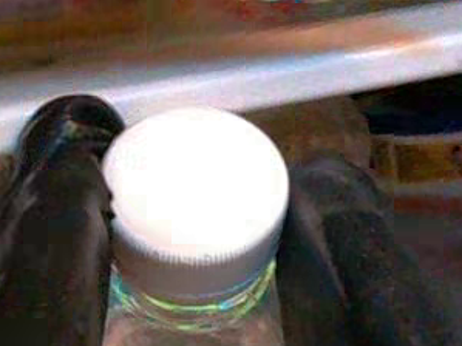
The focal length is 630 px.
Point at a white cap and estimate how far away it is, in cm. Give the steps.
Pixel: (197, 176)
Opposite edges: (188, 109), (210, 296)
Size in the image = √((210 − 188)² + (296 − 109)²) = 188 px
True size ≈ 2.8 cm
Depth = focal length × true size / size in the image = 630 × 2.8 / 188 = 9.4 cm
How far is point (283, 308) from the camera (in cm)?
9.0
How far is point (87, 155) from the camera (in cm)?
9.2
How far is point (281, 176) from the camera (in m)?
0.09
